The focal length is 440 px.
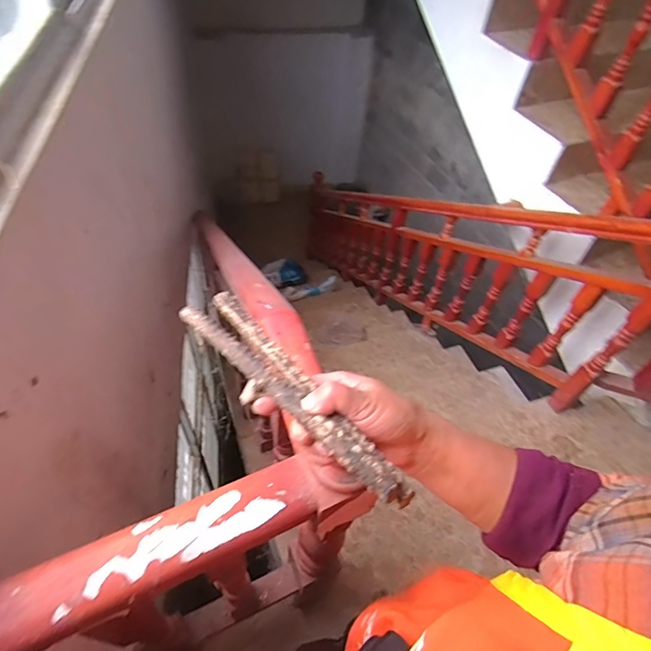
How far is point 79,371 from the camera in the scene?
3.309 ft

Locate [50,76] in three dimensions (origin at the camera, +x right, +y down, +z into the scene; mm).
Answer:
(-587, -531, 932)

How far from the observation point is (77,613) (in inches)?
17.93

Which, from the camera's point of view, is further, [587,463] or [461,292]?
[461,292]

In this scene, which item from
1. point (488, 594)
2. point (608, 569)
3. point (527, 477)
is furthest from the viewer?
point (527, 477)

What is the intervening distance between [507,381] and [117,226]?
1.619 m

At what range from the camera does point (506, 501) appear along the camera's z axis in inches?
14.09

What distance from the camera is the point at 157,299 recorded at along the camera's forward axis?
1.616 meters

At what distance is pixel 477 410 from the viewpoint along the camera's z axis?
68.68 inches

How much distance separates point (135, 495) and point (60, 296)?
0.545 metres

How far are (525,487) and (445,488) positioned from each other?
2.46 inches

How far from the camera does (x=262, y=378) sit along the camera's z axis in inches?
14.33

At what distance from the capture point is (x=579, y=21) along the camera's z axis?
1.535 meters

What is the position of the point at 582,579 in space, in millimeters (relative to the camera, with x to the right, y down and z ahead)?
(136, 134, 230)

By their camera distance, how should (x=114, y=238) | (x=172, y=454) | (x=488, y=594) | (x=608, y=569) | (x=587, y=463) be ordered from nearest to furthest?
(x=608, y=569) → (x=488, y=594) → (x=114, y=238) → (x=587, y=463) → (x=172, y=454)

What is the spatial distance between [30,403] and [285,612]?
2.784ft

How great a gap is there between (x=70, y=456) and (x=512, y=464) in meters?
0.793

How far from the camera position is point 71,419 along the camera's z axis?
0.827 meters

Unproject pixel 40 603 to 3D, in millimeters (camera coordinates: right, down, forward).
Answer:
(-295, 288, 452)

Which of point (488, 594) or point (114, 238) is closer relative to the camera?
point (488, 594)

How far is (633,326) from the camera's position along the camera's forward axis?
1.283 m

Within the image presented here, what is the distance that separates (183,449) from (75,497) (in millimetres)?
1666

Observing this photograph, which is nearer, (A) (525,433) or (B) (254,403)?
(B) (254,403)
